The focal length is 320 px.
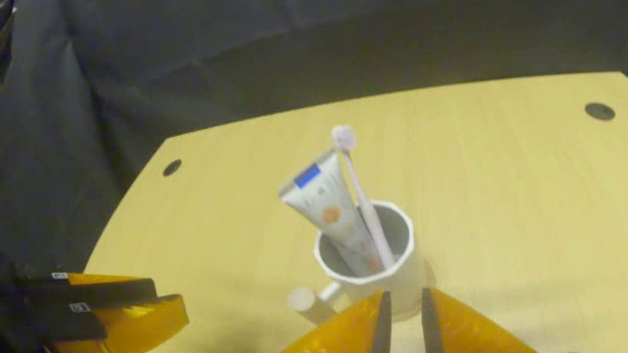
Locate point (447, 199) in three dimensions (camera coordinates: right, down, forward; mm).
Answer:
(160, 31, 355)

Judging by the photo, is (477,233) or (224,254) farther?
(224,254)

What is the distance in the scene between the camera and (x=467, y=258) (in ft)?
0.925

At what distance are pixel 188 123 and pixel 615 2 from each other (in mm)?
1069

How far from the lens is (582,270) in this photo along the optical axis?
204 millimetres

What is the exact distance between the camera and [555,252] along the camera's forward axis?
0.769 feet

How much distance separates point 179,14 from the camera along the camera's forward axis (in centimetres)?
59.3

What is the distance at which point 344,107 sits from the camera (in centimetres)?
64.5

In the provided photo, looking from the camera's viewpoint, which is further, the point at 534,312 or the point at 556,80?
the point at 556,80

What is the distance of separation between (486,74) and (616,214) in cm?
41.5

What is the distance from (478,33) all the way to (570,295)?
507 mm

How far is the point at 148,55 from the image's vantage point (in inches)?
27.34

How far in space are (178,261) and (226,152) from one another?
29.5 centimetres

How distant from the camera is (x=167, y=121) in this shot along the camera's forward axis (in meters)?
0.834

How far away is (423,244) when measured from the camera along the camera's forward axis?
32.1 cm

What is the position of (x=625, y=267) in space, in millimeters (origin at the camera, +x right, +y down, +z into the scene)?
(287, 100, 176)

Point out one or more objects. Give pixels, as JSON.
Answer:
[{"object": "cup", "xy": [374, 269]}]

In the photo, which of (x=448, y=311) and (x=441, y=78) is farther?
(x=441, y=78)
